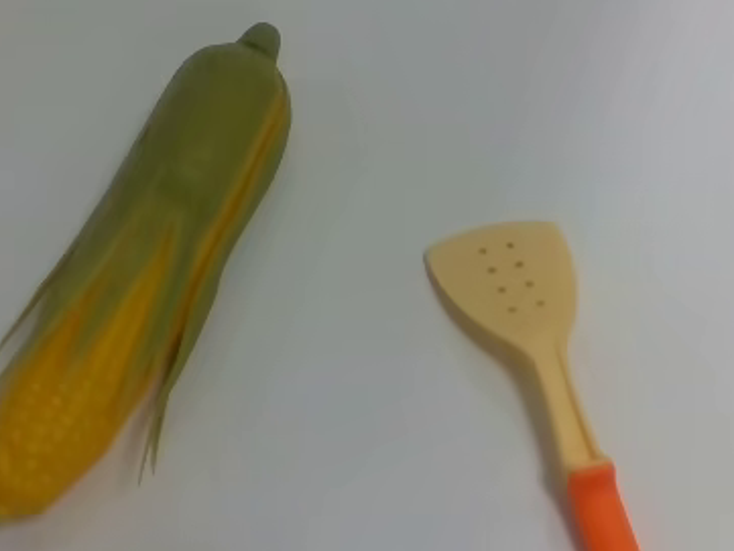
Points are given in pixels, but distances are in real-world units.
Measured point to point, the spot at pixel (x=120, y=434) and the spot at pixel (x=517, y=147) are 19 cm apart.
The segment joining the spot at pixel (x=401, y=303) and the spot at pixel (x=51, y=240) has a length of 13 cm.
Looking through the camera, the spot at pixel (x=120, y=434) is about 41 cm away.
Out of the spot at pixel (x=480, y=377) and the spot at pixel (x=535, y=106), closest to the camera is the spot at pixel (x=480, y=377).
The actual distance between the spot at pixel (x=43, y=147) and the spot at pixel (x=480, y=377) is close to 19 cm.
